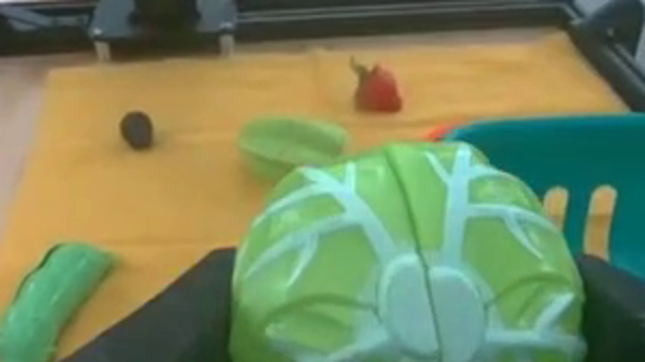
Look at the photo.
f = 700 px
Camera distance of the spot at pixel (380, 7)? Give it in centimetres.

63.7 cm

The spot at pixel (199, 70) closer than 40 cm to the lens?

no

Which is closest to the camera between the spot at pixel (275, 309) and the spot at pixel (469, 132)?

the spot at pixel (275, 309)

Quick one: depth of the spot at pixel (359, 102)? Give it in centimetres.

53.4 cm

